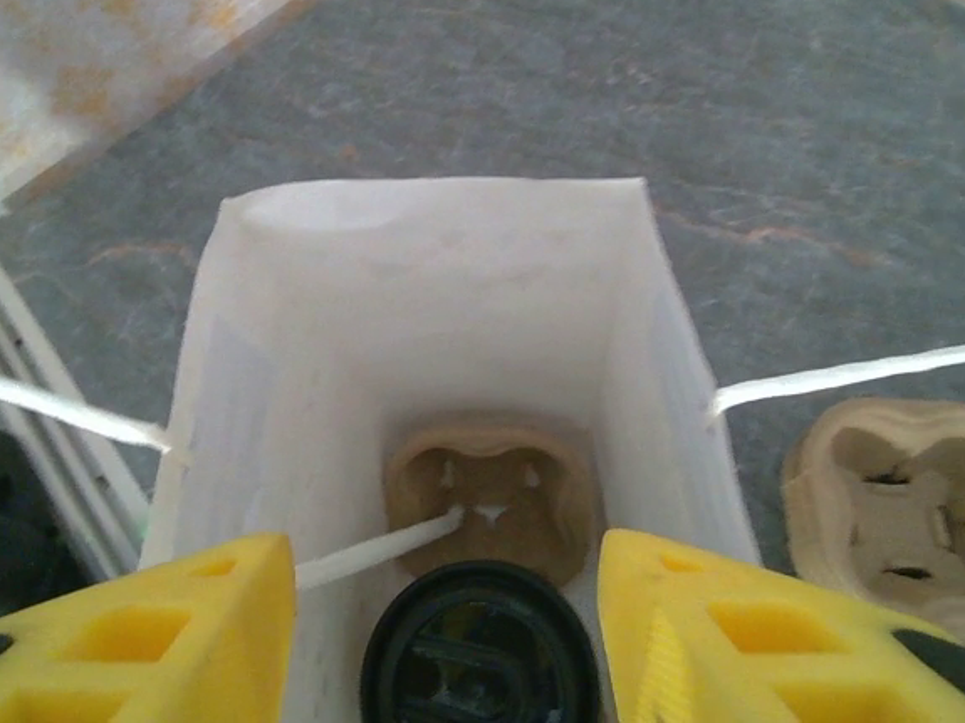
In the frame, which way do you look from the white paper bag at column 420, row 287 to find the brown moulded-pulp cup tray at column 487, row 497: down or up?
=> Down
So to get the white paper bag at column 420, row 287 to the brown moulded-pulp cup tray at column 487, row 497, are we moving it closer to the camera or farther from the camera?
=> Farther
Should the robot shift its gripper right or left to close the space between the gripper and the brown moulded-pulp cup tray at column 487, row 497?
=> Right
